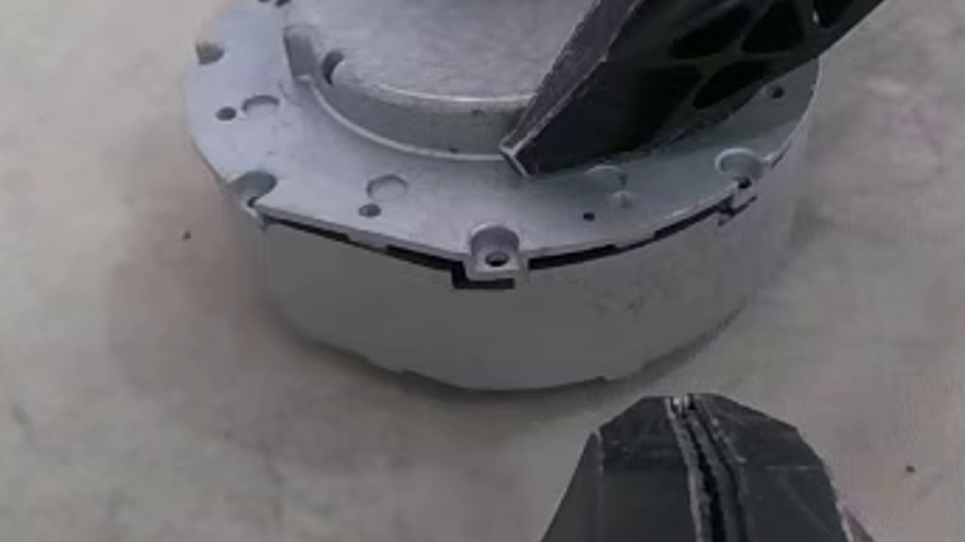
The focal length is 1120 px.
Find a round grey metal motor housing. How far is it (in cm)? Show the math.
Pixel: (363, 80)
Endpoints: (186, 95), (795, 197)
Span in pixels = √((795 − 186)² + (197 − 95)²) = 617 px
Actual span ≈ 9.0 cm
Depth = focal length × actual span ÷ span in pixels = 1120 × 9.0 ÷ 617 = 16.3 cm
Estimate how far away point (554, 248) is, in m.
0.137
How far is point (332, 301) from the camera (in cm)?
15.1
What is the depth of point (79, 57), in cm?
22.1
